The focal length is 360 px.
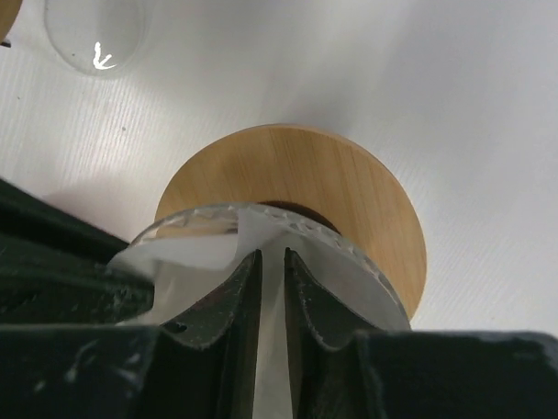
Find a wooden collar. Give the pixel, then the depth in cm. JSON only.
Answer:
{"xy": [356, 204], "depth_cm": 14.5}

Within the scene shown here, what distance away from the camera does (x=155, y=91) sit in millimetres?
284

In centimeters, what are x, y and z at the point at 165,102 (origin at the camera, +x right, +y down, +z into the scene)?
(-9.0, -8.5, 28.5)

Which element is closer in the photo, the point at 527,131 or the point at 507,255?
the point at 527,131

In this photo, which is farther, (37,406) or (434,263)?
(434,263)

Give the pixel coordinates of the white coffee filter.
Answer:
(269,356)

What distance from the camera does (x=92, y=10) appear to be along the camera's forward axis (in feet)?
0.90

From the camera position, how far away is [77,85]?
289mm

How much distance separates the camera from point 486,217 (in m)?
0.28

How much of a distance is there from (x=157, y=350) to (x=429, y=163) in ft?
0.92

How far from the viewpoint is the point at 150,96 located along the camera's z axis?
285mm

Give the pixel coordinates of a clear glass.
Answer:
(90,29)

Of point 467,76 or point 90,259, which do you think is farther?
point 467,76

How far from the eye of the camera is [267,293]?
13.9 cm

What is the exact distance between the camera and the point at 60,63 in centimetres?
28.6

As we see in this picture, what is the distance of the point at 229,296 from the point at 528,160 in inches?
10.77

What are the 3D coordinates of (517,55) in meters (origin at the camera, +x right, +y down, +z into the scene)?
(0.170, -0.109, 0.252)

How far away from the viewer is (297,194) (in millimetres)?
146

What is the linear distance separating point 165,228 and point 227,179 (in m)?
0.04

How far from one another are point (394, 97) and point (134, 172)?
217 millimetres
